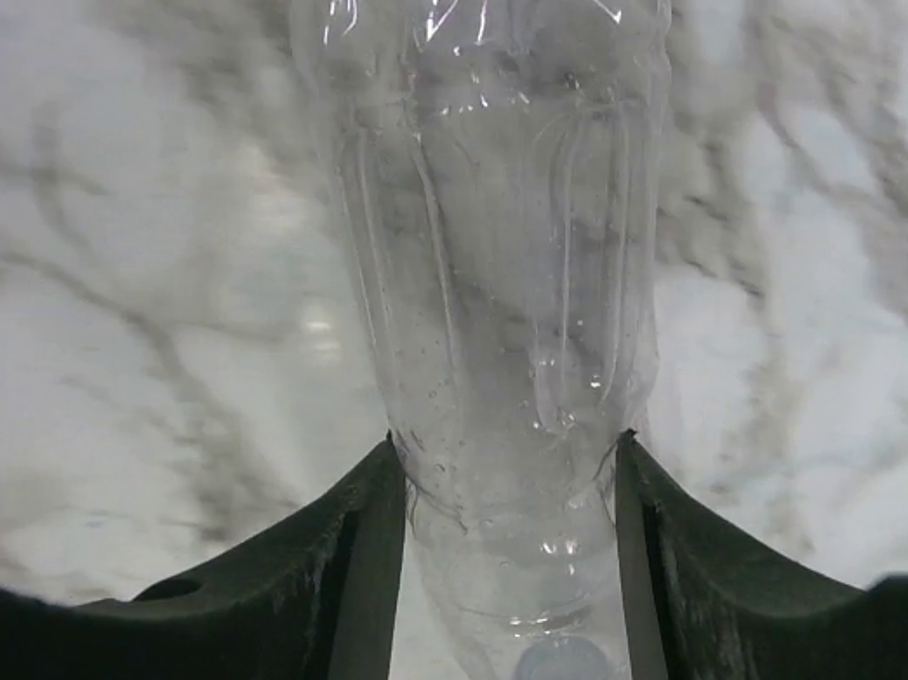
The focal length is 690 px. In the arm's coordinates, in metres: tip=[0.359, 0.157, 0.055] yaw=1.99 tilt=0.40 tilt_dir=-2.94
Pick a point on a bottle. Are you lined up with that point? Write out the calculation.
Bottle: pixel (487, 79)
Spot straight below the gripper: (503, 368)
Gap right in the picture: about -0.001 m
Gap up in the picture: about 0.074 m
Picture right, in the arm's axes = (cos(yaw), sin(yaw)) = (cos(1.99), sin(1.99)) = (-0.407, 0.913)
Picture up, in the arm's axes = (-sin(yaw), cos(yaw)) = (-0.913, -0.407)
Move = gap right * picture right + gap up * picture up = -0.001 * (-0.407, 0.913) + 0.074 * (-0.913, -0.407) = (-0.067, -0.031) m
Goal = tip + move = (0.359, 0.157) + (-0.067, -0.031) = (0.292, 0.126) m
Distance to move = sqrt((-0.067)^2 + (-0.031)^2) = 0.074 m
Lined up (within 0.02 m)? 0.074 >= 0.02, so no
